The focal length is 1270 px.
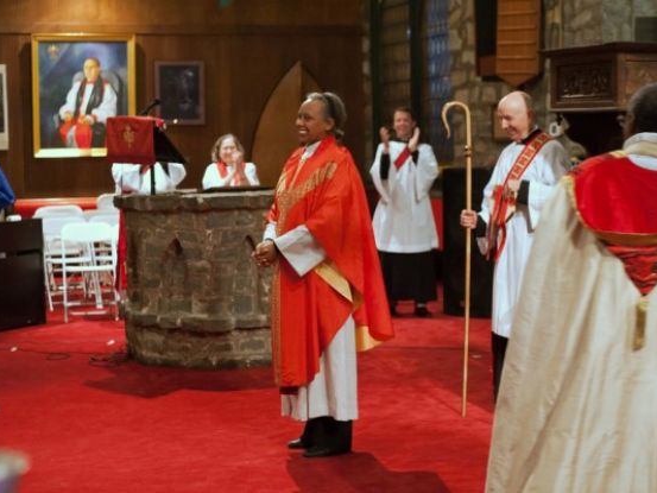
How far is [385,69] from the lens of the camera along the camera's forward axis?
50.2ft

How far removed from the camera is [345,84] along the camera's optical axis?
15.5 m

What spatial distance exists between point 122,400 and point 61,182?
24.9ft

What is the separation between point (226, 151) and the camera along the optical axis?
1072 centimetres

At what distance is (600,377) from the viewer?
12.7 feet

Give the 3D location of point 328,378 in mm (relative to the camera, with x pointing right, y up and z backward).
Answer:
(0, -607, -5824)

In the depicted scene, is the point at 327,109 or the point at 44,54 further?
the point at 44,54

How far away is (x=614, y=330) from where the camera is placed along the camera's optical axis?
152 inches

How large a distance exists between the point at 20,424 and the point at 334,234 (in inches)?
91.1

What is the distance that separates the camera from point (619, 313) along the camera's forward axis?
385 centimetres

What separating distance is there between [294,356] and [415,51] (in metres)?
8.97

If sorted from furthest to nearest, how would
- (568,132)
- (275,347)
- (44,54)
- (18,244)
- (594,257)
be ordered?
(44,54) > (18,244) > (568,132) > (275,347) > (594,257)

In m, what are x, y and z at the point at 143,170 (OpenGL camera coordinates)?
(-1.62, 0.67, -11.09)

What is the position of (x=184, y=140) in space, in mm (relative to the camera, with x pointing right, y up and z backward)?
(-1701, 1251, -14973)

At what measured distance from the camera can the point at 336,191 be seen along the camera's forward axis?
5.81 meters

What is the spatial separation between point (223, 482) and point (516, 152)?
7.51 feet

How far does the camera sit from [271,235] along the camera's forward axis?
19.7 feet

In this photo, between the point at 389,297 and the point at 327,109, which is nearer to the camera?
the point at 327,109

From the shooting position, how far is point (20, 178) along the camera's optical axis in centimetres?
1457

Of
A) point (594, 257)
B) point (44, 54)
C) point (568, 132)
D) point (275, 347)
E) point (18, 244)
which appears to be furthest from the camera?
point (44, 54)

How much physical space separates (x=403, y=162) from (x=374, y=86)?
185 inches

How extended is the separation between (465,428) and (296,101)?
9164 mm

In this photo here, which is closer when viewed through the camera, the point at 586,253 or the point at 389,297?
the point at 586,253
